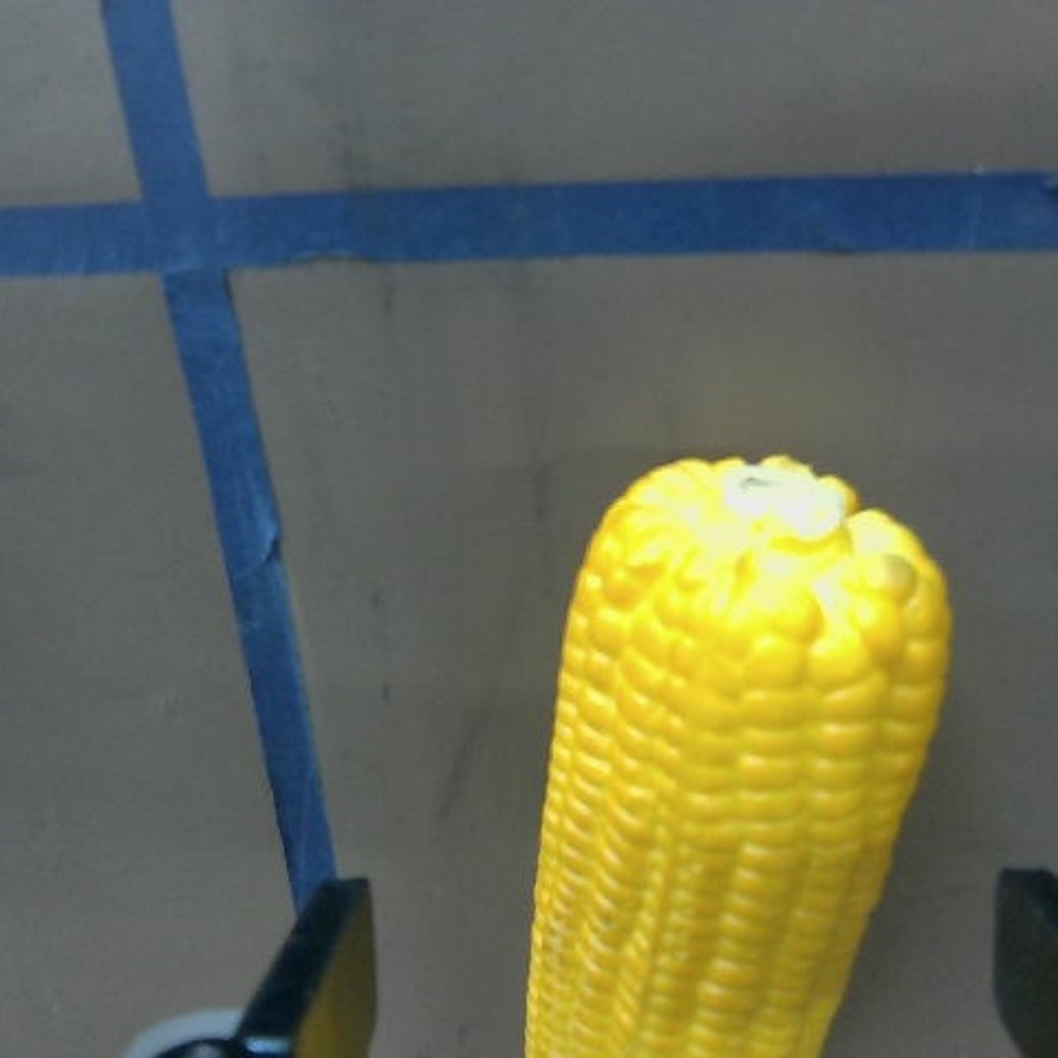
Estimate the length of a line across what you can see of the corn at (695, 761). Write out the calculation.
Actual size ≈ 4.8 cm
Endpoints: (553, 745), (914, 787)
Size in pixels = √((914 - 553)² + (787 - 745)²) = 363 px
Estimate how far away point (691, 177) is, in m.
0.139
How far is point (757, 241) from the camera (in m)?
0.141
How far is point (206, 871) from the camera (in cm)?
20.0
